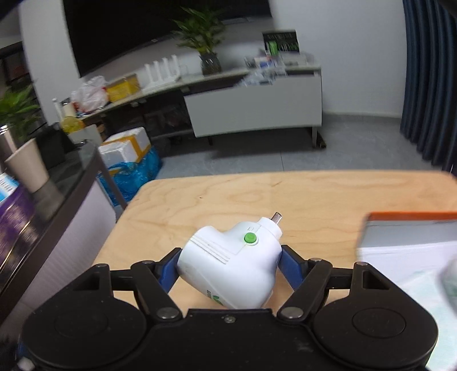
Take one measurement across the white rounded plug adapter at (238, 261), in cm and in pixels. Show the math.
True size: about 5.9 cm
Endpoints: (177, 263), (279, 260)
Size in pixels = sqrt((279 - 177)^2 + (263 - 260)^2) = 102 px
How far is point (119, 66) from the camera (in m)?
1.12
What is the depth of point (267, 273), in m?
0.11
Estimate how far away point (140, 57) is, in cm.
107.3
